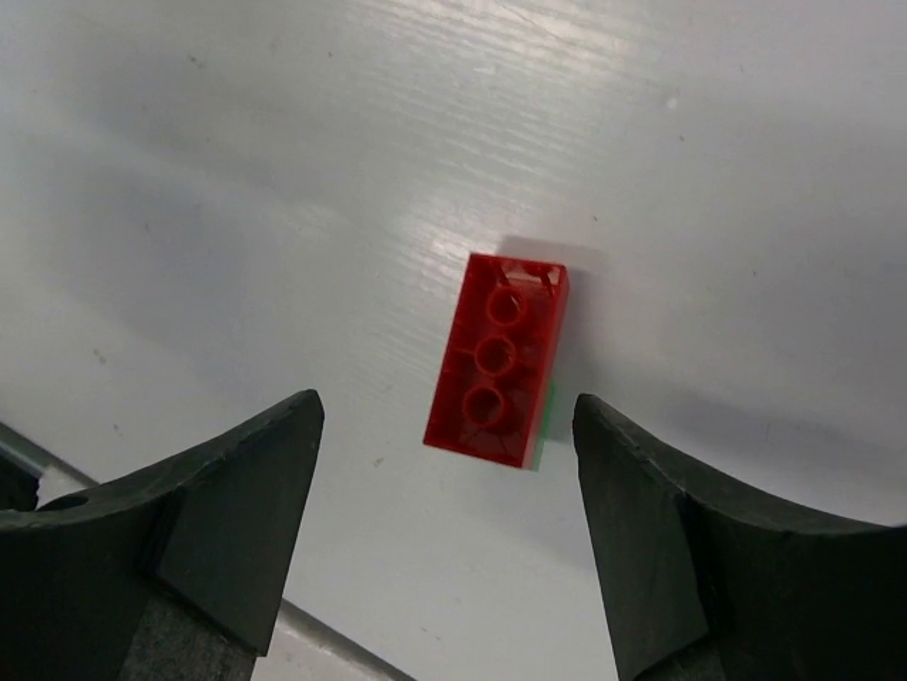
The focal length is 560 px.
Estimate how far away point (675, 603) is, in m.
0.08
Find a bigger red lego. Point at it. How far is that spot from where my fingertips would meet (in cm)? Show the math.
Where the fingertips would meet: pixel (444, 407), depth: about 14.9 cm
Bigger red lego: pixel (486, 414), depth: about 17.8 cm
Ahead = object depth - fingertip depth = 17.8 - 14.9 = 2.9 cm
Right of the fingertips: about 1.2 cm
Down from the fingertips: about 0.6 cm
Total distance = sqrt(ahead^2 + right^2 + down^2) = sqrt(2.9^2 + 1.2^2 + 0.6^2) = 3.2 cm
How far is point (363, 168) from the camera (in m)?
0.20
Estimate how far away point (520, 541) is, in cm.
22.8
